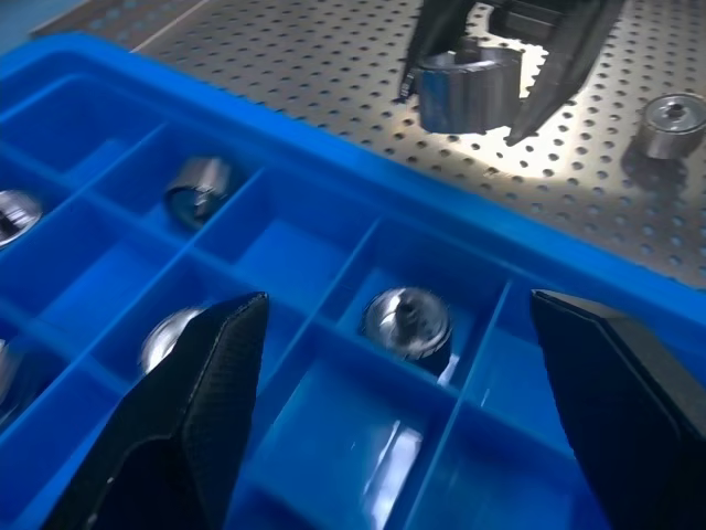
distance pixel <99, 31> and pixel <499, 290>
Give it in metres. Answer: 0.314
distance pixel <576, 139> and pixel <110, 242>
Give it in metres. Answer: 0.276
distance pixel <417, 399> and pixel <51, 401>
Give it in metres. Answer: 0.120
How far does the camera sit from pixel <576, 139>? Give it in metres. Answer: 0.277
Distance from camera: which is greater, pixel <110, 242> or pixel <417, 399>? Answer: pixel <110, 242>
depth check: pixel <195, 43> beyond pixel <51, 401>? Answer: Yep
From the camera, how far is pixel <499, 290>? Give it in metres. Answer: 0.164
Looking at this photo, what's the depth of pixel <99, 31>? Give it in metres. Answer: 0.293
